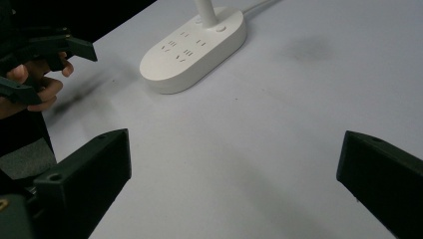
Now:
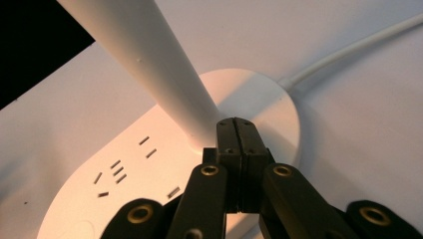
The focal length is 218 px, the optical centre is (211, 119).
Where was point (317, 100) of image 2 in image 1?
[254, 19]
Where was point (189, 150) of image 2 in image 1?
[203, 30]
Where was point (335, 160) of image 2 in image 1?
[259, 34]
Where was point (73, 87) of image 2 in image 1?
[125, 37]
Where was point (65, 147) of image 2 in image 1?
[130, 59]
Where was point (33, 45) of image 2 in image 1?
[93, 17]
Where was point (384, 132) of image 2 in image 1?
[276, 24]
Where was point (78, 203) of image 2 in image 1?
[156, 55]
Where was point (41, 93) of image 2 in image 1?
[101, 43]
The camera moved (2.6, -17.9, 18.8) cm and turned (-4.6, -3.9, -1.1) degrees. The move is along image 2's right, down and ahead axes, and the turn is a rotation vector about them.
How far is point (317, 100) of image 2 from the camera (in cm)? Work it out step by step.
In image 1: (254, 19)
Lens distortion: small
Corrected for the turn = (254, 19) rotated by (4.6, 3.9, 1.1) degrees = (274, -4)
Shift in y = -4 − 100 = -104 px
Pixels from centre = -4 − 119 = -123 px
Depth = (focal length × move down − pixels from centre × move ahead) / shift = (218 × (-17.9) − (-123) × 18.8) / (-104) = (-3902.2 − (-2312.4)) / (-104) = -1589.8 / (-104) = 15.3 cm
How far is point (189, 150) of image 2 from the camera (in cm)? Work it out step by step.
In image 1: (203, 30)
Lens distortion: small
Corrected for the turn = (203, 30) rotated by (4.6, 3.9, 1.1) degrees = (220, 9)
Shift in y = 9 − 150 = -141 px
Pixels from centre = 9 − 119 = -110 px
Depth = (focal length × move down − pixels from centre × move ahead) / shift = (218 × (-17.9) − (-110) × 18.8) / (-141) = (-3902.2 − (-2068)) / (-141) = -1834.2 / (-141) = 13.0 cm
